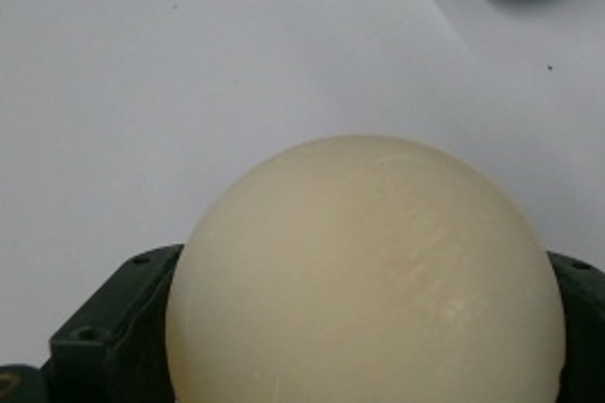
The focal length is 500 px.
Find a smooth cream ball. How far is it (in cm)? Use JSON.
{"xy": [366, 330], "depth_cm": 6.7}
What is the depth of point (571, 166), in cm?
15.8
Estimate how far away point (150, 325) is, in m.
0.07
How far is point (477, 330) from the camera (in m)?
0.07
